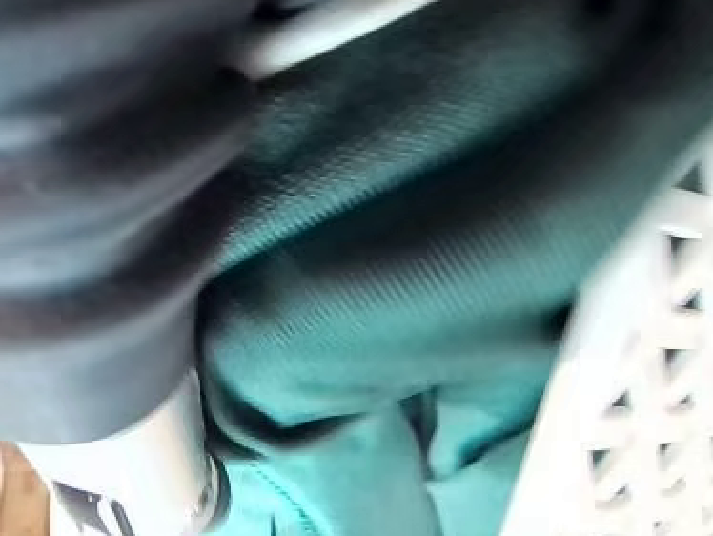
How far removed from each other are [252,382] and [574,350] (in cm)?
4.0

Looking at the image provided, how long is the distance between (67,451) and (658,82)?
8.4 centimetres

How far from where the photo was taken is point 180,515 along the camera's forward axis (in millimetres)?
90

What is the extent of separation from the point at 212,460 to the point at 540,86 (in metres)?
0.073

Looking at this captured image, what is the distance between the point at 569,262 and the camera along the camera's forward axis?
67 mm

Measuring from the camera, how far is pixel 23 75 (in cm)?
4.2

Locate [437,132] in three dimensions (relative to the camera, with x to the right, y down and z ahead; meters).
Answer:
(0.009, -0.015, 0.064)

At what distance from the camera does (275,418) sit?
8.3 centimetres

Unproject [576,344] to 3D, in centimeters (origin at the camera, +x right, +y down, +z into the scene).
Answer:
(2.6, 0.9, 7.2)

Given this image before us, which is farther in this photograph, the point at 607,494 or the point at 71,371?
the point at 607,494

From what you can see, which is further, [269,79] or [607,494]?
[607,494]

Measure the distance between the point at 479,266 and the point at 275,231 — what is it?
0.077 ft

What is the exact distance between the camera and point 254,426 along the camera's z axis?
0.275 feet

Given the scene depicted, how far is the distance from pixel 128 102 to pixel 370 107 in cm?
2.6

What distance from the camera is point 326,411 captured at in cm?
8.3

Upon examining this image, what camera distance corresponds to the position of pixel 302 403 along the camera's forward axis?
80mm

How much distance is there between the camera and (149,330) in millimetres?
64

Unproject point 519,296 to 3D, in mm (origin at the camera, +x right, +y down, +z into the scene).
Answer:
(19, 3, 69)

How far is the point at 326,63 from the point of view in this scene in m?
0.063

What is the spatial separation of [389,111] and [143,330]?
0.037m
